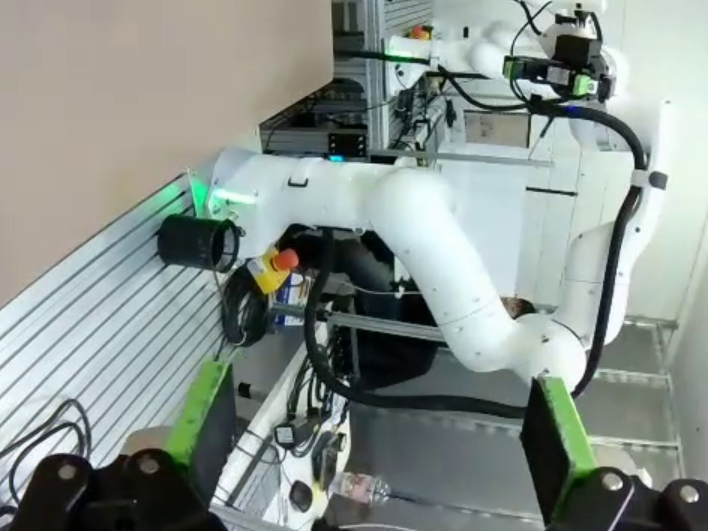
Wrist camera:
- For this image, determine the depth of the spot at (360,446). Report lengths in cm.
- 324.2 centimetres
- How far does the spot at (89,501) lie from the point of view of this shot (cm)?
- 8.8 centimetres
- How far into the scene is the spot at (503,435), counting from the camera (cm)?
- 318.6 centimetres
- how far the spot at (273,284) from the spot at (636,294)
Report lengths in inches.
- 133.7 inches
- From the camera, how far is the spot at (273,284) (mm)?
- 1032 millimetres
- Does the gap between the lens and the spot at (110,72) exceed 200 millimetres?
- Yes
